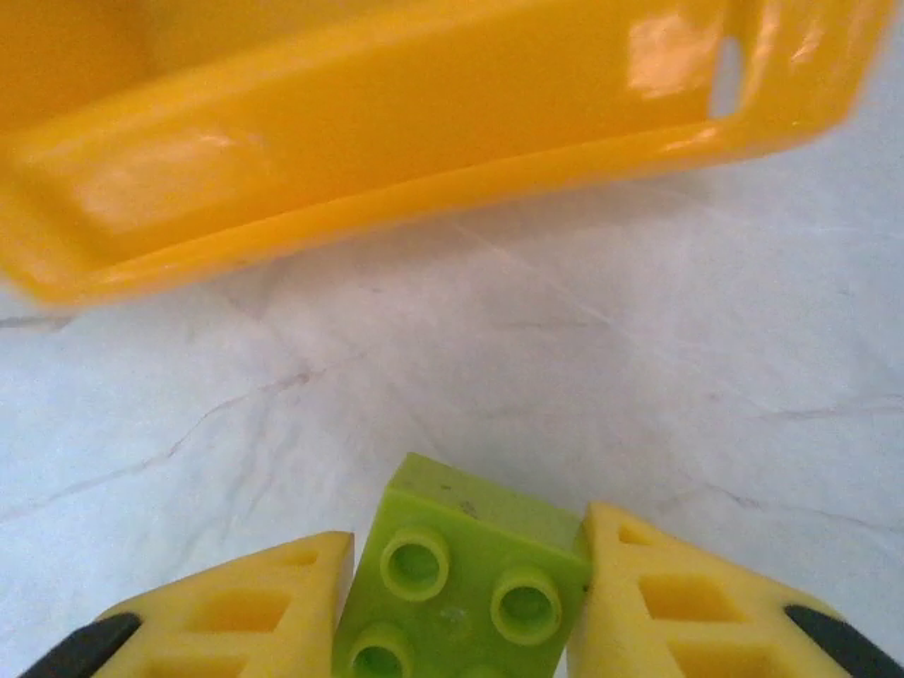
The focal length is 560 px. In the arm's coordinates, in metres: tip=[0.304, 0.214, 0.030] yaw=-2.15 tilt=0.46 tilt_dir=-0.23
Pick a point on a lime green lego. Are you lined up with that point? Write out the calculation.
Lime green lego: pixel (466, 565)
Going straight down, the gripper lands at: (454, 550)
Error right in the picture ≈ 0.004 m
Error up in the picture ≈ 0.005 m (measured in the arm's xy plane; from this camera angle, the point appears below the landing spot)
Picture right, in the arm's axes = (cos(yaw), sin(yaw)) = (cos(-2.15), sin(-2.15)) = (-0.547, -0.837)
Picture up, in the arm's axes = (-sin(yaw), cos(yaw)) = (0.837, -0.547)
Move = error right × picture right + error up × picture up = 0.004 × (-0.547, -0.837) + 0.005 × (0.837, -0.547) = (0.002, -0.006) m
Target = tip + move = (0.304, 0.214) + (0.002, -0.006) = (0.306, 0.208) m
Length of the move = √(0.002² + (-0.006)²) = 0.006 m
Lined up (within 0.02 m)? 0.006 < 0.02, so yes
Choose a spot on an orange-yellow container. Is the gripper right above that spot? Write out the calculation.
Orange-yellow container: pixel (424, 127)
Going straight down, the gripper lands at: (454, 550)
Error right in the picture ≈ 0.002 m
Error up in the picture ≈ 0.061 m
Picture right, in the arm's axes = (cos(yaw), sin(yaw)) = (cos(-2.15), sin(-2.15)) = (-0.547, -0.837)
Picture up, in the arm's axes = (-sin(yaw), cos(yaw)) = (0.837, -0.547)
Move = error right × picture right + error up × picture up = 0.002 × (-0.547, -0.837) + 0.061 × (0.837, -0.547) = (0.050, -0.035) m
Target = tip + move = (0.304, 0.214) + (0.050, -0.035) = (0.354, 0.179) m
Length of the move = √(0.050² + (-0.035)²) = 0.061 m
Lined up (within 0.02 m)? 0.061 ≥ 0.02, so no
